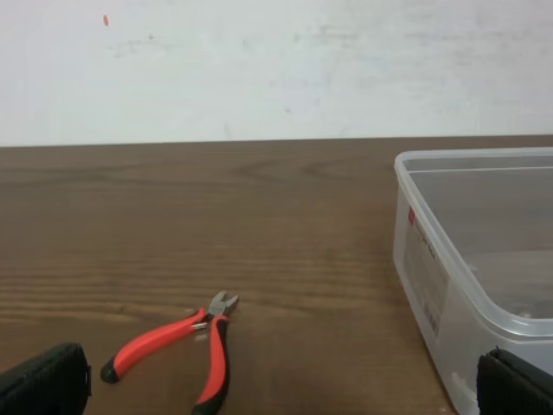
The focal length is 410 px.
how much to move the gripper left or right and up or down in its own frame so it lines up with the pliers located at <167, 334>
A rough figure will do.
0.09 m to the left, 0.13 m down
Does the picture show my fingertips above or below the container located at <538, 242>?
Below
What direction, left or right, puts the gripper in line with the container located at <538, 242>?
Right
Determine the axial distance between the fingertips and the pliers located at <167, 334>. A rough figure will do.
Approximately 0.16 m
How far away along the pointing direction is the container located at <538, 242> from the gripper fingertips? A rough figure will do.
Approximately 0.26 m
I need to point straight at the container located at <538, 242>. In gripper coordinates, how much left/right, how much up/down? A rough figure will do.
0.24 m to the right, 0.11 m down
